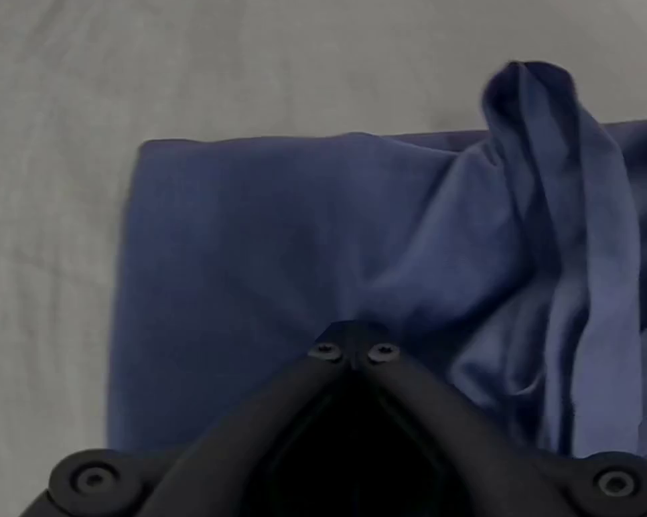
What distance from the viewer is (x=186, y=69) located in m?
0.175

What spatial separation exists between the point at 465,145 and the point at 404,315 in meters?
0.082

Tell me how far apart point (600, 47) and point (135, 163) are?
1.058ft

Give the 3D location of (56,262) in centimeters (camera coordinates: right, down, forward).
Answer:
(-11.0, 0.8, 13.5)

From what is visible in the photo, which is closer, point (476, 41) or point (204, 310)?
point (204, 310)

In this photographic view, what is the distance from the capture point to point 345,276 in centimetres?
13.2

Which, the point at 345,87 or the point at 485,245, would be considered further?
the point at 345,87

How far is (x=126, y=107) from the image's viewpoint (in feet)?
0.542

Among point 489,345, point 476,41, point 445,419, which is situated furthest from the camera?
point 476,41

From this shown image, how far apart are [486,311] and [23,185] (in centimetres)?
20.8

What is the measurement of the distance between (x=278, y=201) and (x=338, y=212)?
0.074 feet

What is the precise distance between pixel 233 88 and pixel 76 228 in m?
0.100

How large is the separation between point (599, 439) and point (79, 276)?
0.642 feet

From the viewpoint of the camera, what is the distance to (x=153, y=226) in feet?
0.451

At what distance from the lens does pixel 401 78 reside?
0.179 m

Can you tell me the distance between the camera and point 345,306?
12.9cm

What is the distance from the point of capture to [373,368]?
91 mm

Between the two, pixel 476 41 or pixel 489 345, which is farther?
pixel 476 41

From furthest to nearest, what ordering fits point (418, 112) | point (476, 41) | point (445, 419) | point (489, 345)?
1. point (476, 41)
2. point (418, 112)
3. point (489, 345)
4. point (445, 419)

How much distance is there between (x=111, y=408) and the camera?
0.116 meters

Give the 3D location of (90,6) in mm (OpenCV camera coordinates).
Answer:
(-176, -166, 198)

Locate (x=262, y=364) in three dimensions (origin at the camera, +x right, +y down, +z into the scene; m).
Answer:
(-0.020, 0.035, 0.124)

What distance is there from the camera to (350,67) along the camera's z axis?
0.180m
